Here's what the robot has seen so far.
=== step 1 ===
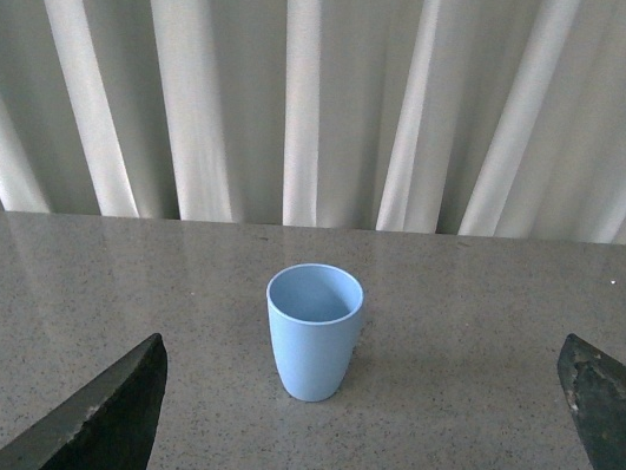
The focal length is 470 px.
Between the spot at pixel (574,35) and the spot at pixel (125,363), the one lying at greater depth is the spot at pixel (574,35).
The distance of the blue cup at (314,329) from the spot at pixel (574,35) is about 450 mm.
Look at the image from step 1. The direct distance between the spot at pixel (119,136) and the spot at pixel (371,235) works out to 362 mm.
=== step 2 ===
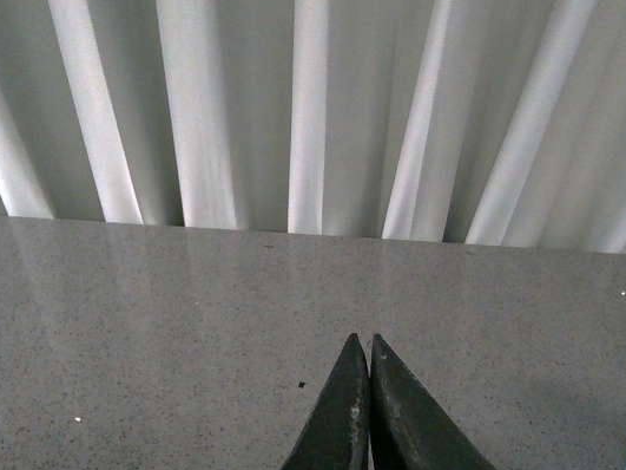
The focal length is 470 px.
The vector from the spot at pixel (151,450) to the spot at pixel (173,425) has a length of 27 mm.
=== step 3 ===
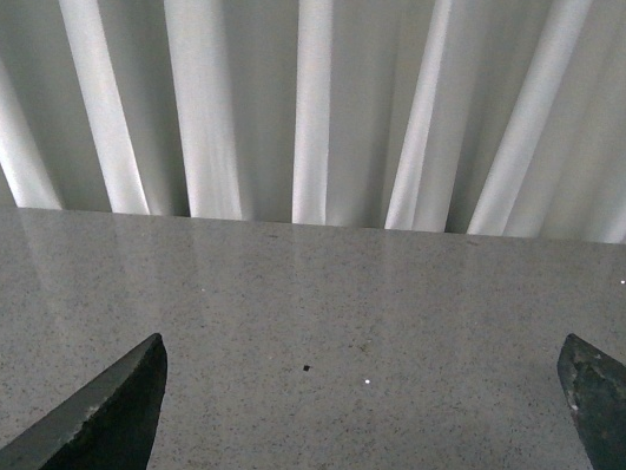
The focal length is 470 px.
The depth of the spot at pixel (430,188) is 639 mm.
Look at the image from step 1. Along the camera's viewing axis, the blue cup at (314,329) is 346 mm out.
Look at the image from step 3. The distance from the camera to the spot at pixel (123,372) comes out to 82 mm.
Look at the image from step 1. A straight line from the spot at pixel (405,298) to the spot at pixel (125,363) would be 483 mm long.
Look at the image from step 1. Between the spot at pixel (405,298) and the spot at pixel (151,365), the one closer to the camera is the spot at pixel (151,365).
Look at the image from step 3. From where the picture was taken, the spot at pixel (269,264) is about 593 mm away.
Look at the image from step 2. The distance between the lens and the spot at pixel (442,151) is 591 mm.
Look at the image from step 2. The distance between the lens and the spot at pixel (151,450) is 369 mm.
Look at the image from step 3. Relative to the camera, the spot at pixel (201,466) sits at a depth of 354 mm.
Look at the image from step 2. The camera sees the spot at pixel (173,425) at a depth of 391 mm.
